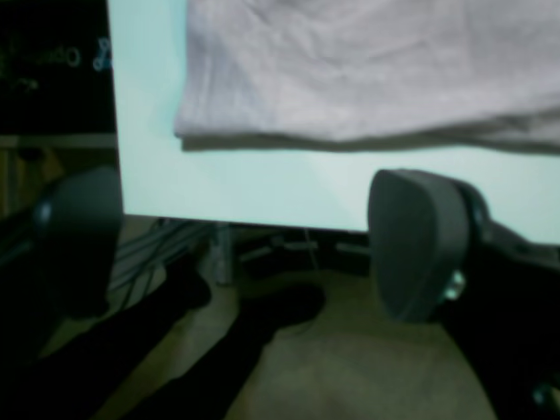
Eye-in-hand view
Q: which is deeper pixel (125, 64) or pixel (331, 312)
Options: pixel (331, 312) | pixel (125, 64)
A: pixel (331, 312)
Q: which is deeper pixel (227, 166) or pixel (336, 28)
Options: pixel (336, 28) | pixel (227, 166)
A: pixel (227, 166)
Q: Work out how far pixel (261, 85) is from pixel (346, 101).
Options: 3.3 inches | 2.1 inches
A: 2.1 inches
Q: What's the camera's distance to pixel (284, 0)?
Options: 8.2 inches | 5.2 inches | 12.9 inches | 3.3 inches
A: 8.2 inches
